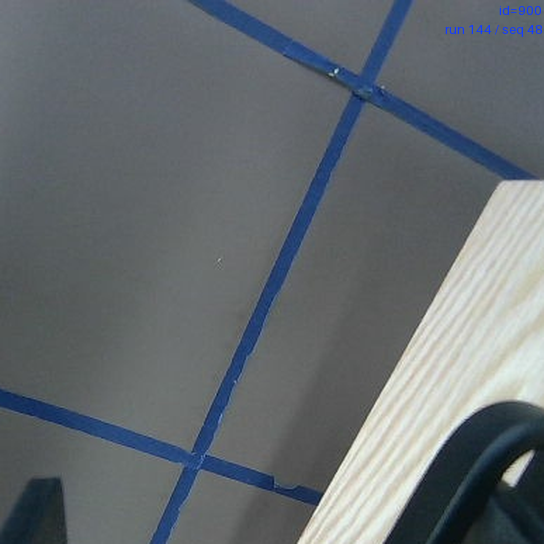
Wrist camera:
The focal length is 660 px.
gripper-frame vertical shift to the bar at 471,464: Up: 1.6 cm
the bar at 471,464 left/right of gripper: Right
